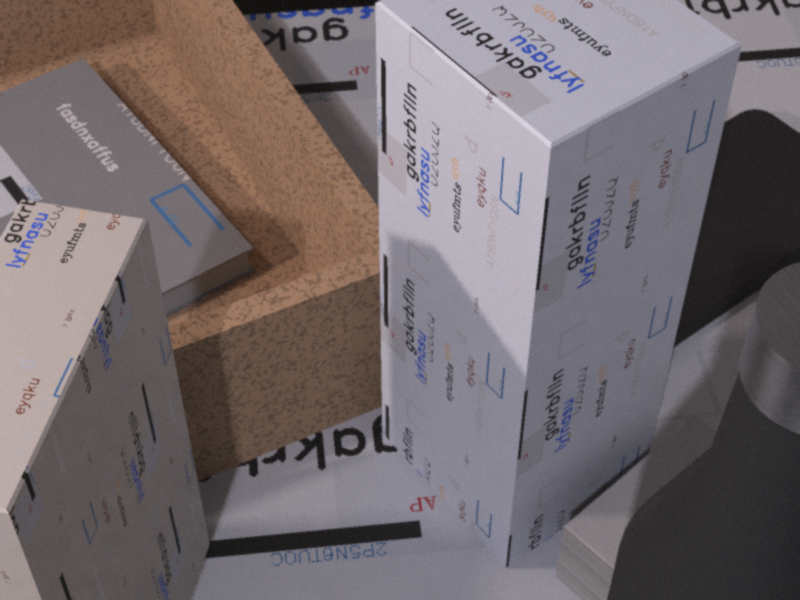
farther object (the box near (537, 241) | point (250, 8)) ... Point (250, 8)
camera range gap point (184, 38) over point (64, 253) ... 27 cm
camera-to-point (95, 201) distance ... 58 cm
